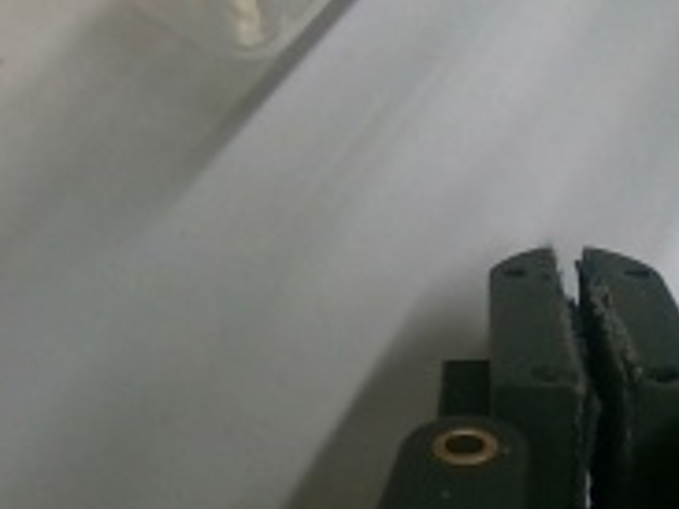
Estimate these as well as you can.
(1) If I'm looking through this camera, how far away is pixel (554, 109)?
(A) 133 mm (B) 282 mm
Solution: A
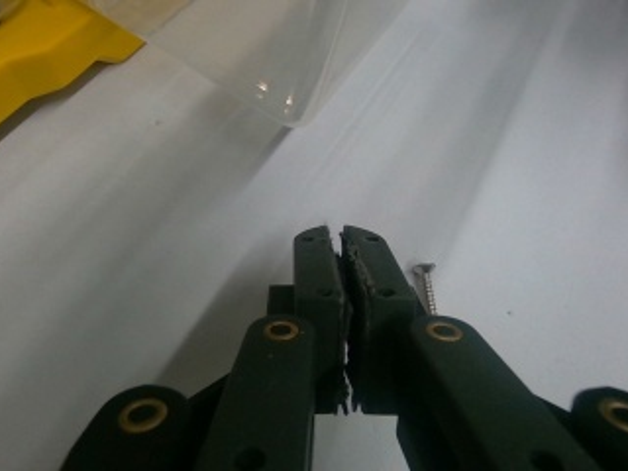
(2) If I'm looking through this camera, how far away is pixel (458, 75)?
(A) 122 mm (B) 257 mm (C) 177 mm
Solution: C
